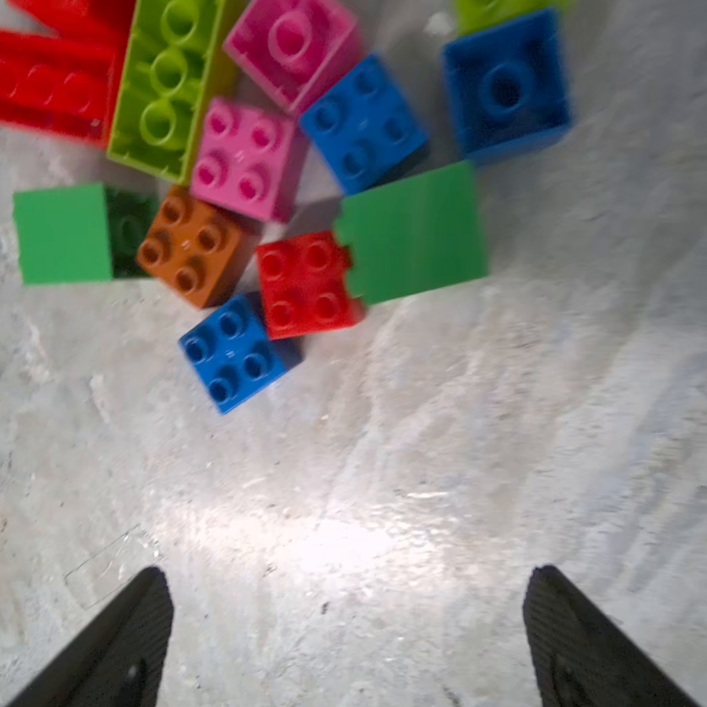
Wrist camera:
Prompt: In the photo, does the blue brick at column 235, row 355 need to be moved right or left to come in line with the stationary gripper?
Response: right

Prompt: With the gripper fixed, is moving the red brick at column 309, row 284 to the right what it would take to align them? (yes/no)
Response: yes

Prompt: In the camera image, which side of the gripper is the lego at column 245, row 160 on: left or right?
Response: left

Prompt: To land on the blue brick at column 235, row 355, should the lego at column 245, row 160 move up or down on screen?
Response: down

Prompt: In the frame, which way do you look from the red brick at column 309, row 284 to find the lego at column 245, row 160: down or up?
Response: up

